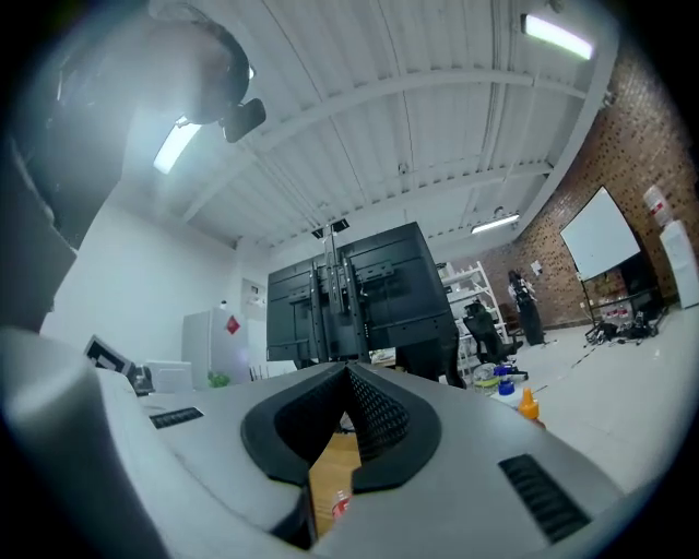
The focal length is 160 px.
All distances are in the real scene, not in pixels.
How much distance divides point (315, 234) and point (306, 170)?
1235 millimetres

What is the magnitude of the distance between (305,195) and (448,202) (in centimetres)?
260.7

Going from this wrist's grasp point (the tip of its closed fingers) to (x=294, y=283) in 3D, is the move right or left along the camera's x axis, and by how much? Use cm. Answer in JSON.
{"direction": "left", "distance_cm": 41.0}

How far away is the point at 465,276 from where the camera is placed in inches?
126.44

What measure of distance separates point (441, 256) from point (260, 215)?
4.214 metres

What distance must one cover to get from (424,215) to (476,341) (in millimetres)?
2447

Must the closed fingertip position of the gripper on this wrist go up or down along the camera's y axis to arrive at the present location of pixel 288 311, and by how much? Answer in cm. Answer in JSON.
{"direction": "down", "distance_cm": 19.2}

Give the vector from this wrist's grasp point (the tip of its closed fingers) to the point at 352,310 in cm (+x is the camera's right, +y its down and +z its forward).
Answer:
(2.3, 11.4, 72.4)

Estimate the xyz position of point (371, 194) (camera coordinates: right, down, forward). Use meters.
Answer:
(0.357, -1.303, 2.399)

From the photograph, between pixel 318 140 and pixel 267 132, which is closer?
pixel 267 132

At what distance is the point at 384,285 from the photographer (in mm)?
951

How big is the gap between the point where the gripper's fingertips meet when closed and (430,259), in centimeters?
97.7

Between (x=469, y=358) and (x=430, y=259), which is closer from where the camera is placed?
(x=430, y=259)

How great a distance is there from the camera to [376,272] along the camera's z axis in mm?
907

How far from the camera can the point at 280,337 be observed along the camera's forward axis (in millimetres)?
1104

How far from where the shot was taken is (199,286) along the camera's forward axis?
5.859 feet

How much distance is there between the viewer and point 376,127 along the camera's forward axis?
1449 mm

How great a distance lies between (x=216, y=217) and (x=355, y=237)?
8.343 feet

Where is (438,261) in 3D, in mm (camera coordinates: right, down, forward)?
(2358, -439, 4016)

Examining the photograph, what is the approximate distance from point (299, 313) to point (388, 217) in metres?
2.546

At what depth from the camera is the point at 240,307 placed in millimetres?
2142

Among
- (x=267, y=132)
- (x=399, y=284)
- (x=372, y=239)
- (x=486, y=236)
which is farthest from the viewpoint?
(x=486, y=236)

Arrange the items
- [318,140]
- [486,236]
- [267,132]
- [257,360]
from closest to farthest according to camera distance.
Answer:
1. [267,132]
2. [318,140]
3. [257,360]
4. [486,236]

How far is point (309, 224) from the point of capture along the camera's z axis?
2758mm

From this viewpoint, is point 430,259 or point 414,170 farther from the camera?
point 414,170

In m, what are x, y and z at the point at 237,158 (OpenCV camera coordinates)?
(-1.224, -1.313, 1.368)

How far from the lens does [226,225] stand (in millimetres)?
2289
